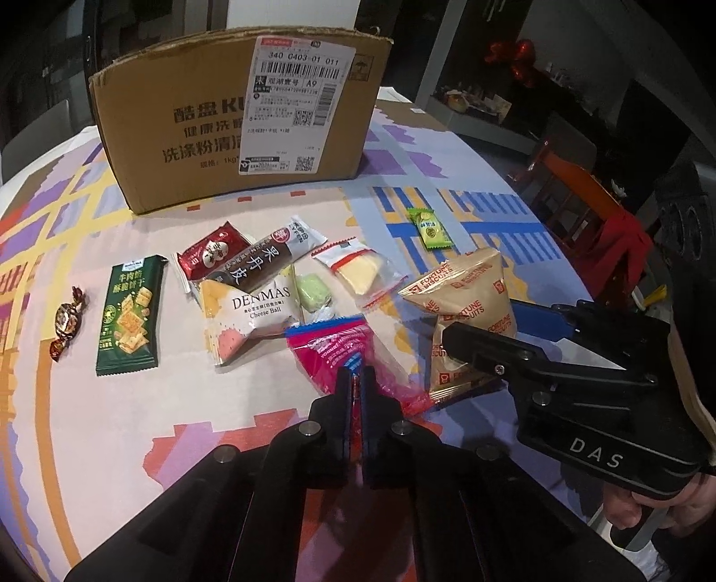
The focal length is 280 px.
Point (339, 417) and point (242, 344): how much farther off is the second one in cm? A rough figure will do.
6 centimetres

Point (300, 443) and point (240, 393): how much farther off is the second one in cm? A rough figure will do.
7 centimetres

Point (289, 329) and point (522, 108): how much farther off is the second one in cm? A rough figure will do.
172 centimetres

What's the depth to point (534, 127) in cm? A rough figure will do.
208 centimetres

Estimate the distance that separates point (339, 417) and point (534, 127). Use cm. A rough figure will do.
345 centimetres

